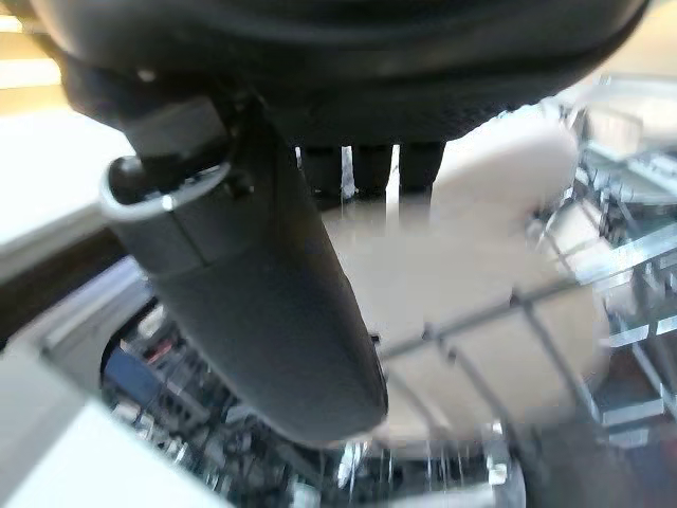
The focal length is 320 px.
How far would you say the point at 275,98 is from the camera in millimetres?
54

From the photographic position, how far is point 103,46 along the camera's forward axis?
0.042 metres

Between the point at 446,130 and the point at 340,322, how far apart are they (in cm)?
4.8

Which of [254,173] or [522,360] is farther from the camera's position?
[522,360]

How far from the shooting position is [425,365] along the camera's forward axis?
15.7 cm

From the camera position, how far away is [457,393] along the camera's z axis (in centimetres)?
16.1

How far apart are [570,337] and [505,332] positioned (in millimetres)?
27

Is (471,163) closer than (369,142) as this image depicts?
No

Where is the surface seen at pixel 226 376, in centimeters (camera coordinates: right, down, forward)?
(-2.5, 2.6, 7.4)

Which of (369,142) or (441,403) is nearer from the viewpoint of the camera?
(369,142)

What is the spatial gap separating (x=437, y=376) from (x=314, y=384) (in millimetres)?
105

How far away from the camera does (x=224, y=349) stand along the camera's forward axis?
0.218 feet

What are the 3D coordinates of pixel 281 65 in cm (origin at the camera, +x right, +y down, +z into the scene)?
(-0.8, -2.9, 4.7)

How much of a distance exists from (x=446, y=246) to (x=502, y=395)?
0.285 ft

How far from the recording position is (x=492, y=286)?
130 mm

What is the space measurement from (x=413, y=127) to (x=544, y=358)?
0.430 feet

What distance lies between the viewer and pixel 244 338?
0.208 ft

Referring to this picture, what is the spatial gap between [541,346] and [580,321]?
0.019m

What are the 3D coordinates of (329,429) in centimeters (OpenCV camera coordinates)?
(-0.2, 4.3, 8.4)

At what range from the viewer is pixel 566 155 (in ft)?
0.609

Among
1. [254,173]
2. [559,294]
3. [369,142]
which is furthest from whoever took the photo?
[559,294]

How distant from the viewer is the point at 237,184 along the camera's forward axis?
0.049 meters

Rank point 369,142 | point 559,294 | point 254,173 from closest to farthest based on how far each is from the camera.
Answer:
point 254,173, point 369,142, point 559,294
